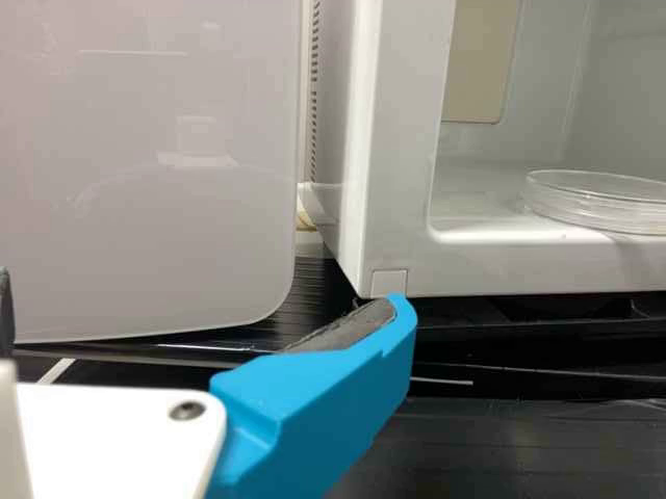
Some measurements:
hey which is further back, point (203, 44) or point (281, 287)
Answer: Of the two, point (203, 44) and point (281, 287), the farther is point (281, 287).
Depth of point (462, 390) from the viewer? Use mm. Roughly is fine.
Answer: Point (462, 390) lies at roughly 266 mm from the camera.
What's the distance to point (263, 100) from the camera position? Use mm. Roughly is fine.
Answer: The depth of point (263, 100) is 239 mm.
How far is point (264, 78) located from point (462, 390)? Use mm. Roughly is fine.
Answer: A string stretched from point (264, 78) to point (462, 390) would measure 199 mm.
